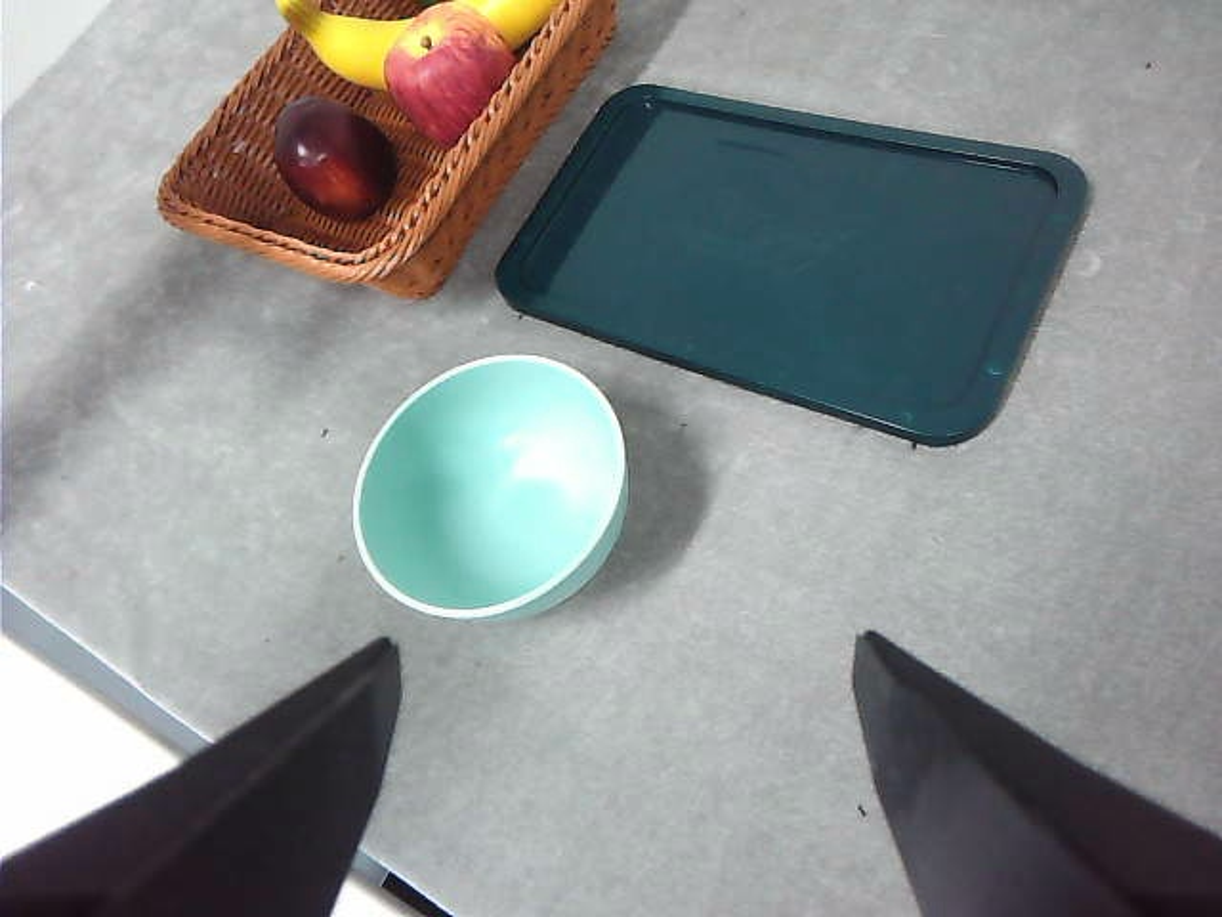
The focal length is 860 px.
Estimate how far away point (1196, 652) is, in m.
0.308
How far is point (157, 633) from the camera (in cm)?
43.4
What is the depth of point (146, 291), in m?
0.561
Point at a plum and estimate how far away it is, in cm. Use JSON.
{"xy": [335, 157], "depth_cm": 48.4}
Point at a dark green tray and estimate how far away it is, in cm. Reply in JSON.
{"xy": [793, 251], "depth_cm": 43.3}
